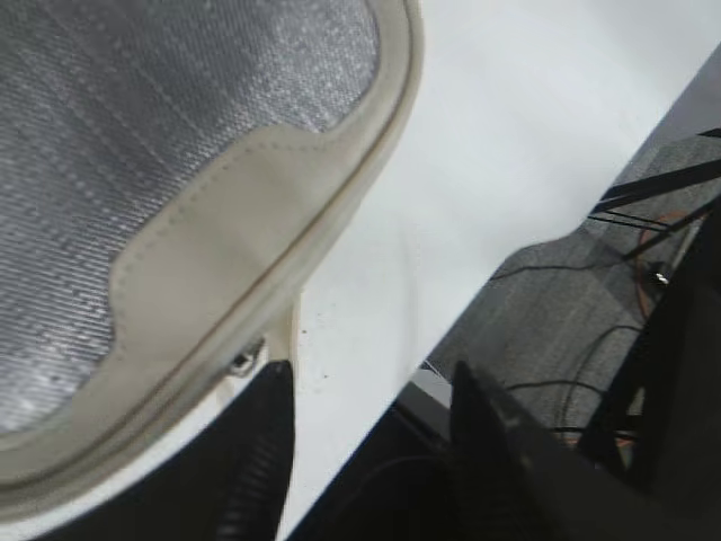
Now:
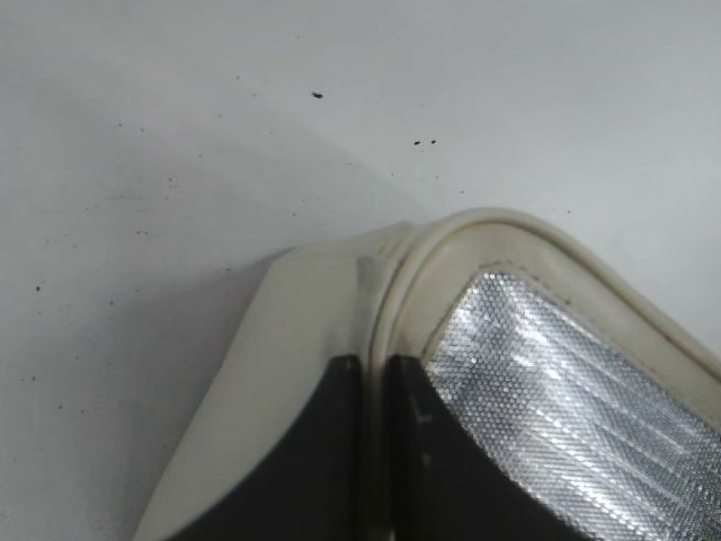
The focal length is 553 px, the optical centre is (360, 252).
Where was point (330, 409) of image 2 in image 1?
on the gripper
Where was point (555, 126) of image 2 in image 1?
out of view
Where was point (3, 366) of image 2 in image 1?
out of view
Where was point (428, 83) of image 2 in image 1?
out of view
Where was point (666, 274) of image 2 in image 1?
[468, 134]
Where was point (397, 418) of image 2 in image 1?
on the gripper
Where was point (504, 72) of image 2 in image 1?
out of view
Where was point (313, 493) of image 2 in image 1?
on the gripper
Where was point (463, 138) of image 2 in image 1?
out of view
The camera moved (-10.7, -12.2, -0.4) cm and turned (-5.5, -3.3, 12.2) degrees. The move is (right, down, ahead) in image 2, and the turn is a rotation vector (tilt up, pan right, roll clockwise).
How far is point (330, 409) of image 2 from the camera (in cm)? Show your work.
Match in image 1: it moves with the camera, so can't triangulate
Depth: about 9.4 cm
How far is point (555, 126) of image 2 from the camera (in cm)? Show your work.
Match in image 1: out of view, so can't triangulate
Depth: about 29.3 cm
